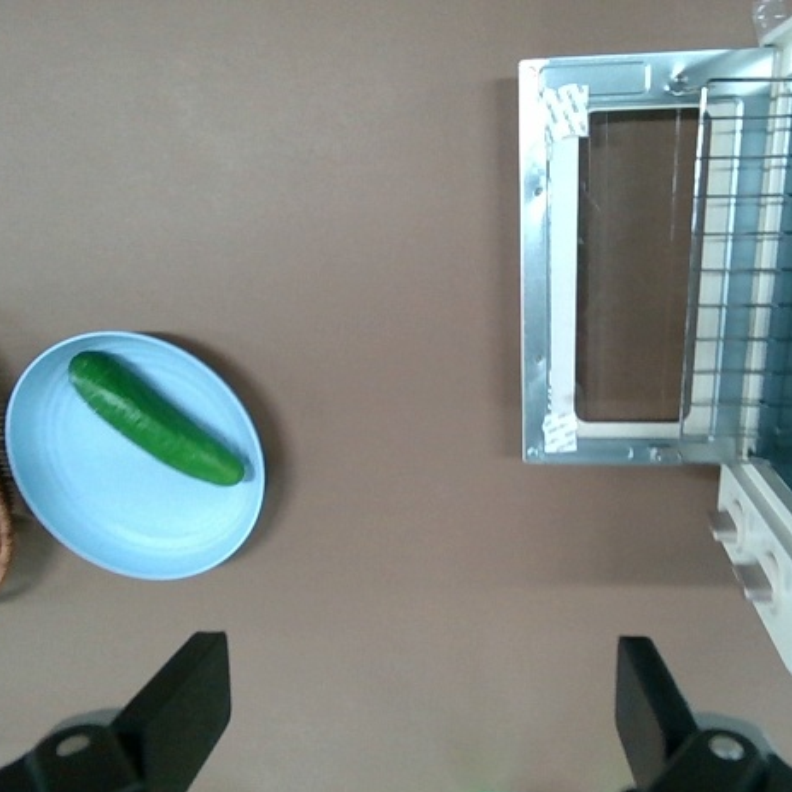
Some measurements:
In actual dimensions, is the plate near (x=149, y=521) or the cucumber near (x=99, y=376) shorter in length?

The cucumber.

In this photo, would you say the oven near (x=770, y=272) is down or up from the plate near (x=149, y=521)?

Up.

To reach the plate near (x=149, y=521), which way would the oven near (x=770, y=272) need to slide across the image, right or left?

Left.

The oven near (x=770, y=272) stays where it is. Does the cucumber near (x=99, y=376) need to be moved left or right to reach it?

Right.

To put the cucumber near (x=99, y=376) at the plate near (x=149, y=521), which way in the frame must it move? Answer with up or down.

Down.

